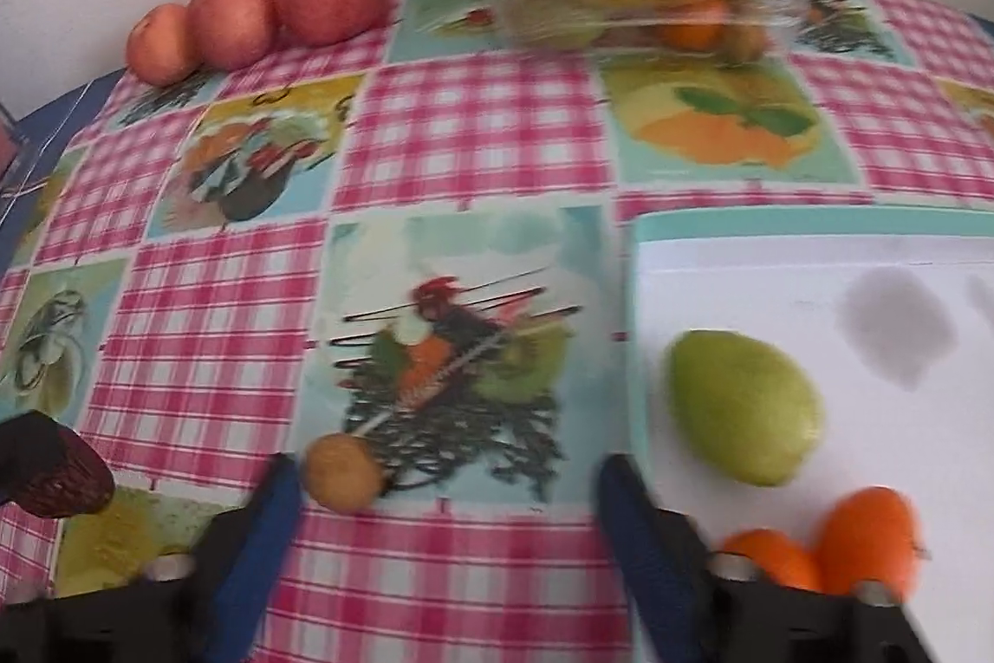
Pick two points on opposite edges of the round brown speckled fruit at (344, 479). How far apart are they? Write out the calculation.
Actual size ~ 2.6 cm
Edges: (320, 437), (361, 510)
Apparent size = sqrt((361 - 320)**2 + (510 - 437)**2) = 84 px
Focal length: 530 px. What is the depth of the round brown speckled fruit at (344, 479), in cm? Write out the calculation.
Distance = focal length * actual size / apparent size = 530 * 2.6 / 84 = 16.4 cm
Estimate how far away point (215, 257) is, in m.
0.24
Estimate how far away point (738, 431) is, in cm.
12.1
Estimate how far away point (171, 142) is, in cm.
29.7
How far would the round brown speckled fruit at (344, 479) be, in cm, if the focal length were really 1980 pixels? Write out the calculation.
Distance = focal length * actual size / apparent size = 1980 * 2.6 / 84 = 61.3 cm
